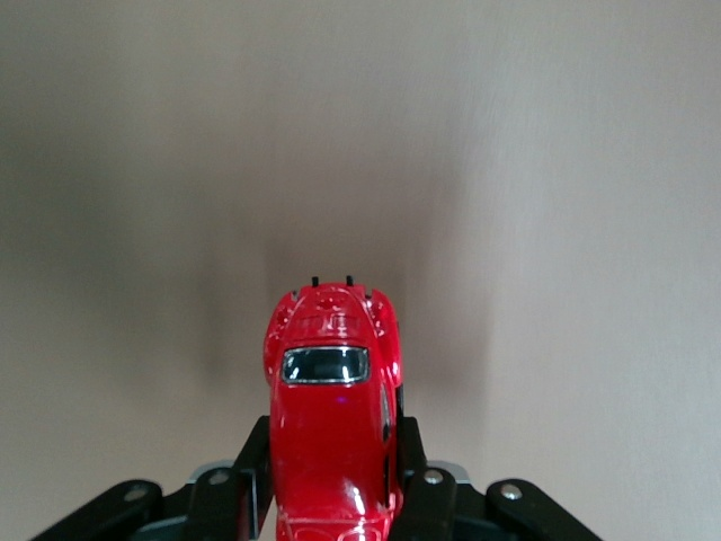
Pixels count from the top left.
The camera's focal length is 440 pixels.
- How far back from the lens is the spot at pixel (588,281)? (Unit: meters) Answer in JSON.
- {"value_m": 0.169}
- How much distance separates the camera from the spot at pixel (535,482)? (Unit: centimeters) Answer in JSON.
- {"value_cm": 19.6}
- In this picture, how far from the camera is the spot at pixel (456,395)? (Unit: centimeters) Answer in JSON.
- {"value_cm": 19.1}
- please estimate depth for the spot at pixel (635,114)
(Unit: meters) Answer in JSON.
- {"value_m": 0.151}
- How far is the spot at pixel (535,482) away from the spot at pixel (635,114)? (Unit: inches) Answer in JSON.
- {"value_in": 6.2}
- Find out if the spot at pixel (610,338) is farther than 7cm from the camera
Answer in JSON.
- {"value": true}
